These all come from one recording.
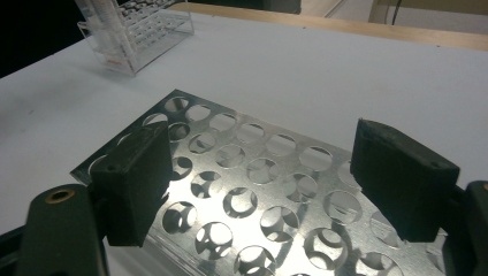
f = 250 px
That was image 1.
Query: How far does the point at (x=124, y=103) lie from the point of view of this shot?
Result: 33.6 centimeters.
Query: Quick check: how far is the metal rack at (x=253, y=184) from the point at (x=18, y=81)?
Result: 47.4 centimeters.
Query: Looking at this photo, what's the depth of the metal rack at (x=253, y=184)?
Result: 14.4 centimeters.
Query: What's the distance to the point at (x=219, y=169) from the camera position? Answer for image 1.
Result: 15.2 centimeters.
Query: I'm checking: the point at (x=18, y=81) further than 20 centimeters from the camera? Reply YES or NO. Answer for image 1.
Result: YES.
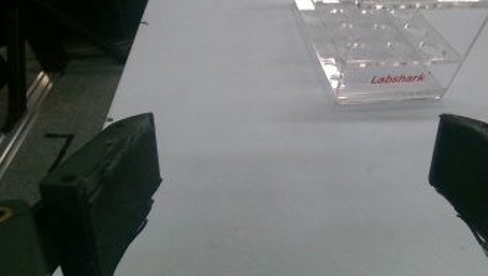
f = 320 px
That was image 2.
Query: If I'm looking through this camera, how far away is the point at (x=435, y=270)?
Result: 13.9 centimeters.
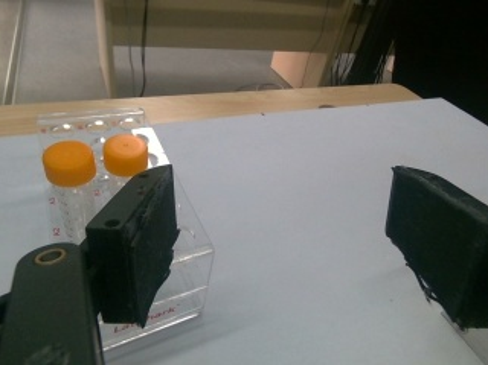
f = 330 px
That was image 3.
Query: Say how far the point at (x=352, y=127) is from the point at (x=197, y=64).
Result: 192.3 centimeters.
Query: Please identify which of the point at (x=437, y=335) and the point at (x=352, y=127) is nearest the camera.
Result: The point at (x=437, y=335).
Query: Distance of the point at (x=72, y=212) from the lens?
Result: 16.4 centimeters.
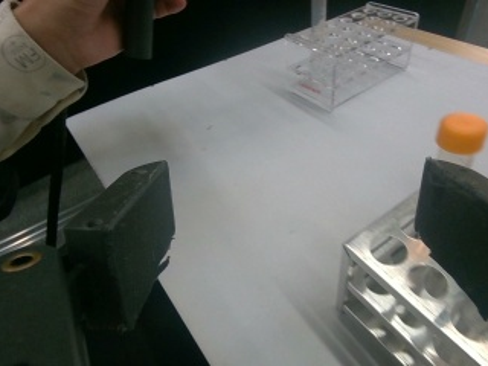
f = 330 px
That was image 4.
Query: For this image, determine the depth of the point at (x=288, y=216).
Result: 28.5 centimeters.
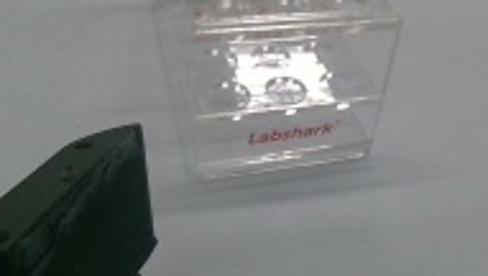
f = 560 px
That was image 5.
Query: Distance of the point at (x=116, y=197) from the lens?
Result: 8.6 centimeters.
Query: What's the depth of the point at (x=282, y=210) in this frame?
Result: 22.7 centimeters.
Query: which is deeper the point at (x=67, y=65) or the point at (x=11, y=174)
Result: The point at (x=67, y=65).
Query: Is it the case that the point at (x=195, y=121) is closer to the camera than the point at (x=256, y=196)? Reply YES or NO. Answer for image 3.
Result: NO.
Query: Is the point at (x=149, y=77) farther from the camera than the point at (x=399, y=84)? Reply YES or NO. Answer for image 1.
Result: YES.
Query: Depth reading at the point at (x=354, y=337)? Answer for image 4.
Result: 20.7 centimeters.
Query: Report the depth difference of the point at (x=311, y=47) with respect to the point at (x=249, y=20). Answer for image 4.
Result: -72.5 centimeters.
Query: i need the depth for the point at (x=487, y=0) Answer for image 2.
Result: 16.4 centimeters.
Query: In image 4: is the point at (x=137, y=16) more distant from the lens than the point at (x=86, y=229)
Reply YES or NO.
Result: YES.
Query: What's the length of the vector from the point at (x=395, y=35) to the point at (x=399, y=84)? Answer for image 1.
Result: 18.1 centimeters.
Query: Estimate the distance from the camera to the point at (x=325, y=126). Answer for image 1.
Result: 26.7 centimeters.
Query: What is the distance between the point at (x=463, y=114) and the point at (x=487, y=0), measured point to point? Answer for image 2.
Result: 7.4 centimeters.
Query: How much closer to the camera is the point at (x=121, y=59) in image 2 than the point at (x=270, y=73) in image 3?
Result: 92.4 centimeters.
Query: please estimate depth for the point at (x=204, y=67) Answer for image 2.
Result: 24.0 centimeters.
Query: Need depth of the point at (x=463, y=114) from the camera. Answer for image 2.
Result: 20.5 centimeters.
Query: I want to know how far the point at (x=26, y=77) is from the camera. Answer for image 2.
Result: 127.3 centimeters.
